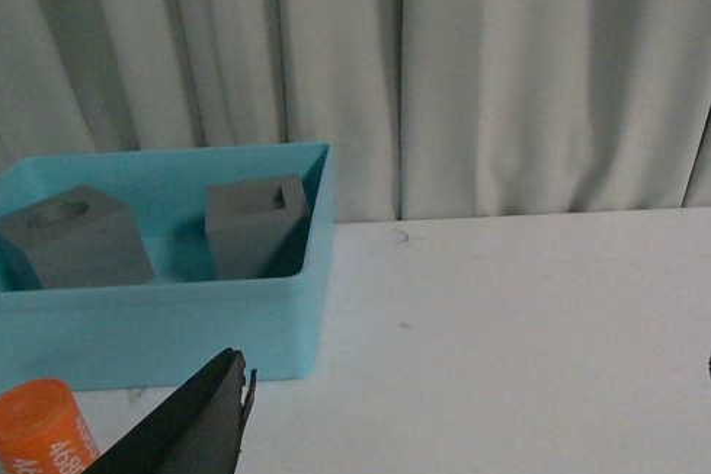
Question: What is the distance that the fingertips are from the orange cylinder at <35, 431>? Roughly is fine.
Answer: Approximately 0.32 m.

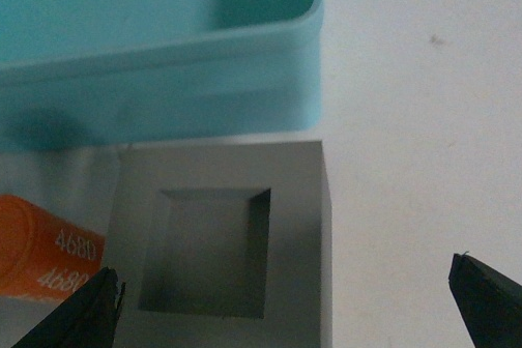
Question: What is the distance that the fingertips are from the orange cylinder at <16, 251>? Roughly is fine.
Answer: Approximately 0.14 m.

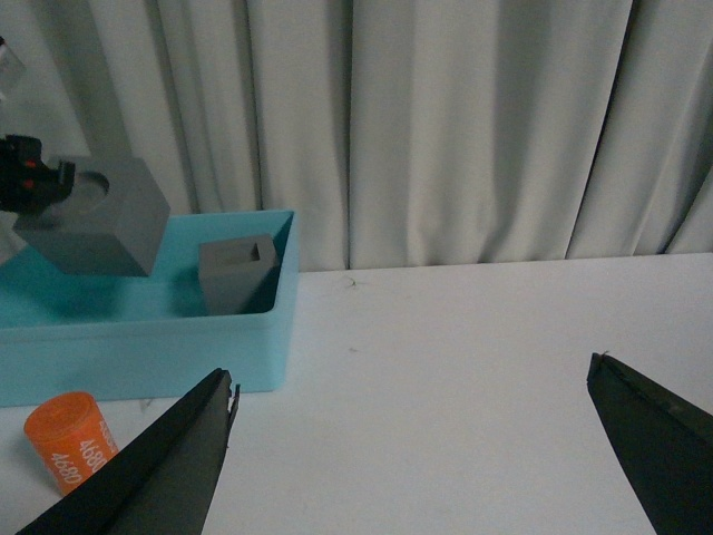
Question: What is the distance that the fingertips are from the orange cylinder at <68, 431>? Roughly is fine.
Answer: Approximately 0.32 m.

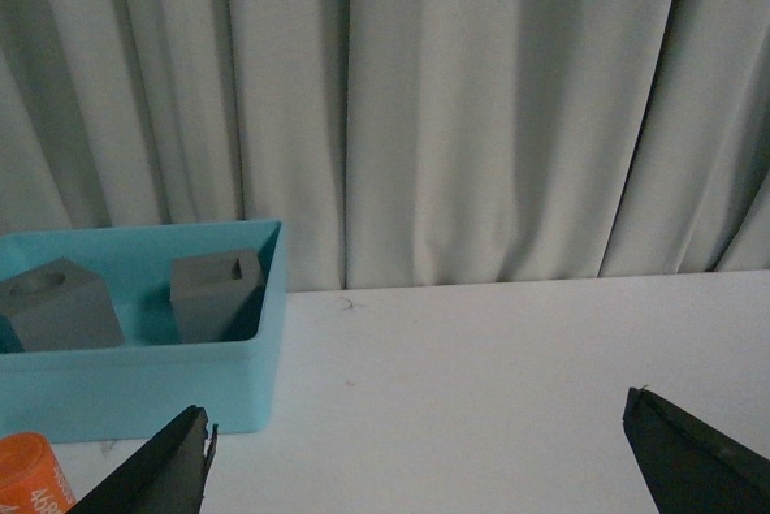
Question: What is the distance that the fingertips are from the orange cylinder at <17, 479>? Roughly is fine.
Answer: Approximately 0.32 m.

